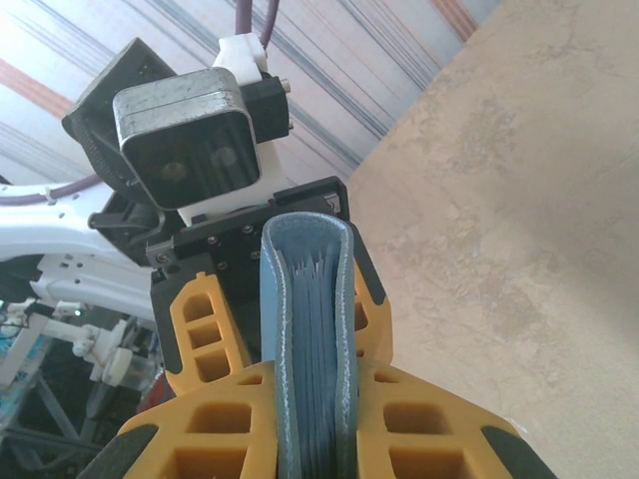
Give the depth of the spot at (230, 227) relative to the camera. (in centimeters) 17.1 cm
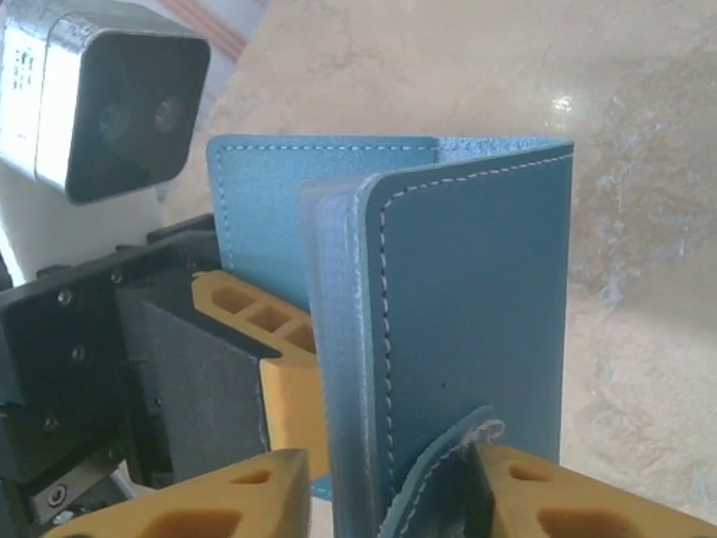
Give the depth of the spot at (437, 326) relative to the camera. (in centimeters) 8.6 cm
